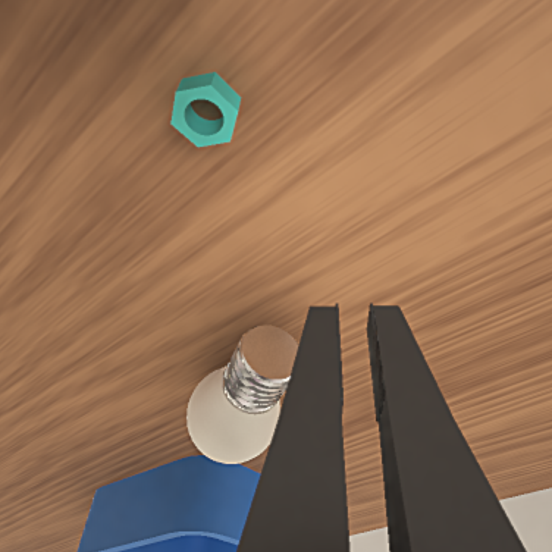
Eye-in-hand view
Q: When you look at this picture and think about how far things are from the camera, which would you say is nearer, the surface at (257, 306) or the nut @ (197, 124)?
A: nut @ (197, 124)
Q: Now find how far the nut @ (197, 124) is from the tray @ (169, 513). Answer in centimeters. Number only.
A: 24.6
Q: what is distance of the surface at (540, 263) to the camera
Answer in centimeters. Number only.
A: 16.2
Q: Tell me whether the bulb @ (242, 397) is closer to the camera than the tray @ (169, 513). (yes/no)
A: Yes
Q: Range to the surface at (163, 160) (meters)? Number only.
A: 0.138
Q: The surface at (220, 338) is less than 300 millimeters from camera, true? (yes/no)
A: Yes
